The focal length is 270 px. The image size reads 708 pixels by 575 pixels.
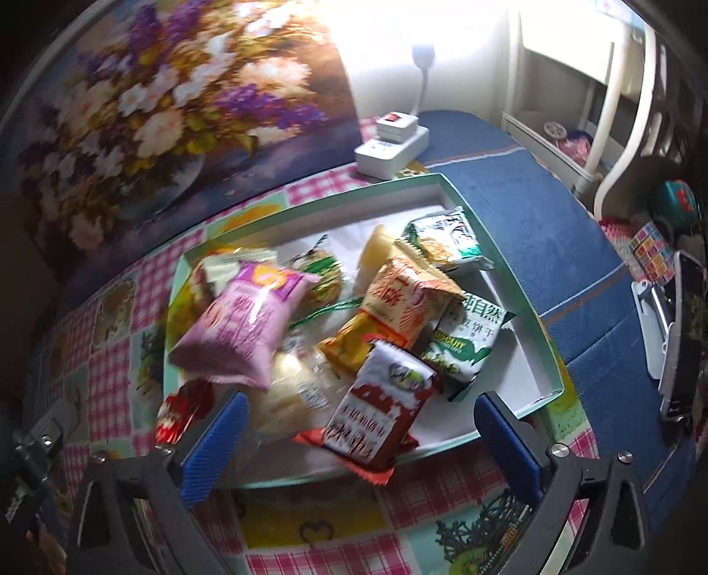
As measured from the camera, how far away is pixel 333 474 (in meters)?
0.144

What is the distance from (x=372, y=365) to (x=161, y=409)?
0.457 ft

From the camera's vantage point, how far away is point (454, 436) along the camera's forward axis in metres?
0.163

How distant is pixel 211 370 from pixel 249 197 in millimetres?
270

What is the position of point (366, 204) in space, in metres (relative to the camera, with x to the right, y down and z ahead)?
(0.008, -0.107, 0.258)

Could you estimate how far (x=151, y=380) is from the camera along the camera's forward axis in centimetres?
21.9

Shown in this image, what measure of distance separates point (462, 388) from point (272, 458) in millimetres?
143

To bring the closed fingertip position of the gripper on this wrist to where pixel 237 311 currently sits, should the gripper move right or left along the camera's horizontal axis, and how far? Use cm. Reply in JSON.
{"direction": "left", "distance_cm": 6.8}

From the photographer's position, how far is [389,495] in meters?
0.153

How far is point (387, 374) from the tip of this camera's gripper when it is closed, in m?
0.017

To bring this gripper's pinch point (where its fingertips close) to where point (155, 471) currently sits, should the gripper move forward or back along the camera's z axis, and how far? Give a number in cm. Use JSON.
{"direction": "back", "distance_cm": 7.9}

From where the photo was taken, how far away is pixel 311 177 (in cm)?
31.7

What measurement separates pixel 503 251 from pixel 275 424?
23.9 cm

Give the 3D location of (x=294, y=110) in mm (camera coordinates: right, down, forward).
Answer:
(-76, -238, 253)

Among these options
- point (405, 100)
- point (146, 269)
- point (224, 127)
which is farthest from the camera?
point (405, 100)

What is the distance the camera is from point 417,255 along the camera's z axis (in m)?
0.188

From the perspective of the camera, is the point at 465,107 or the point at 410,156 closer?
the point at 410,156

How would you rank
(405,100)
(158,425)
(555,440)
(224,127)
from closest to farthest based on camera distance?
(158,425)
(555,440)
(224,127)
(405,100)

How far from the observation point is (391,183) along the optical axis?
24.4cm

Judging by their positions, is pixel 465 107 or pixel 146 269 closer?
pixel 146 269

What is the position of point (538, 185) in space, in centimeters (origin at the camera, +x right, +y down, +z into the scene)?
(22.9, -15.9, 26.2)

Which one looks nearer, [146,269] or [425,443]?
[425,443]

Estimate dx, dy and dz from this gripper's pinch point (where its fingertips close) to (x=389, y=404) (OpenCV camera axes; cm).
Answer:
(1.5, 1.2, 0.5)

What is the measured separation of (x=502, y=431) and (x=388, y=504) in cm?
11.9

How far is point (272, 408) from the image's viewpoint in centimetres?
15.0

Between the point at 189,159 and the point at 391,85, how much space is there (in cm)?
33.8

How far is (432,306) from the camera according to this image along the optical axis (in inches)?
6.65
